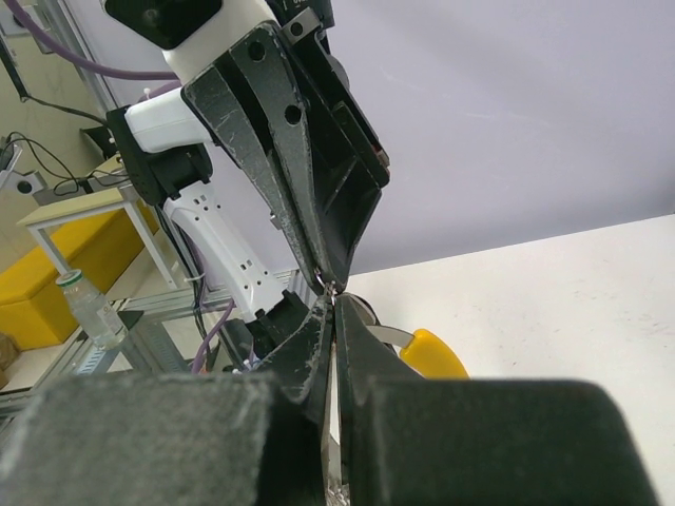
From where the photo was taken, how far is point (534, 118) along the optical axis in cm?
73.2

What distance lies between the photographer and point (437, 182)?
0.801 m

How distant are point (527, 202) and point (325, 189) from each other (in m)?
0.737

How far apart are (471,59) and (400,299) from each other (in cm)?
42.8

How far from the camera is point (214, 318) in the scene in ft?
2.882

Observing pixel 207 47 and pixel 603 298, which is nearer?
pixel 207 47

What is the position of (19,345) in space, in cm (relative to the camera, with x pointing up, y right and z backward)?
(-52.4, -187.2, -237.9)

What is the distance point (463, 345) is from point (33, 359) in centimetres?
260.1

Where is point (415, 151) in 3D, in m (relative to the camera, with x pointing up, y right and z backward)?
(0.196, 0.142, -0.768)

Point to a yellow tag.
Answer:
(432, 355)

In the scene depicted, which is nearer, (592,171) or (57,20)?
(57,20)

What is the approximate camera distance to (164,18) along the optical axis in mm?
178

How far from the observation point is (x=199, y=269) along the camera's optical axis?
895mm

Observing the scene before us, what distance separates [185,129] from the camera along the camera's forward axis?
0.418 metres

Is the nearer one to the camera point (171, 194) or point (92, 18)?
point (171, 194)

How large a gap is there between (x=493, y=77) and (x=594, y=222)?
0.383 m

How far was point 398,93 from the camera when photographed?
0.713 m

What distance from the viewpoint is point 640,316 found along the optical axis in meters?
0.580
